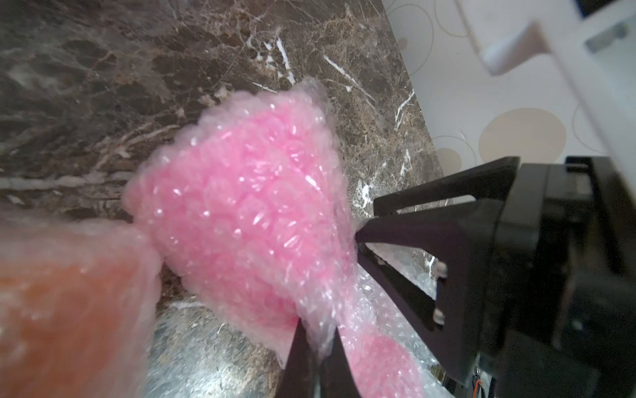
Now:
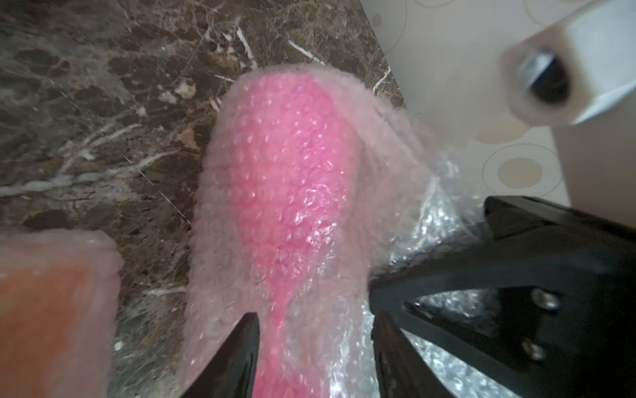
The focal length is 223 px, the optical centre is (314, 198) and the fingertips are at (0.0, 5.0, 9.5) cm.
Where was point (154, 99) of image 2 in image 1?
[194, 101]
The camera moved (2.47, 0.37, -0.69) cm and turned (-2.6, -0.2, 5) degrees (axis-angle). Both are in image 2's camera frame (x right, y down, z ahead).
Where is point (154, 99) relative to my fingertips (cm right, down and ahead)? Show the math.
In image 1: (194, 101)
Lens distortion: small
With the camera's turn undone = (194, 101) rotated by (2.6, 0.2, -5) degrees = (184, 100)
Shift in x = 184 − 154 = 30 px
Pixels from centre = 184 − 314 = -130 px
Depth = (focal length × move right − pixels from centre × move ahead) ÷ shift = (223 × 2.47 − (-130) × (-0.69)) ÷ 30 = (550.81 − 89.7) ÷ 30 = 461.11 ÷ 30 = 15.4 cm
Right of the camera ≈ -11.1 cm
Down from the camera ≈ -6.4 cm
From the fingertips = (right, down, depth) − fingertips = (-11.1, -6.4, 15.4) − (0.0, 5.0, 9.5) = (-11.1, -11.4, 5.9) cm
Is that point where the fingertips would close? no
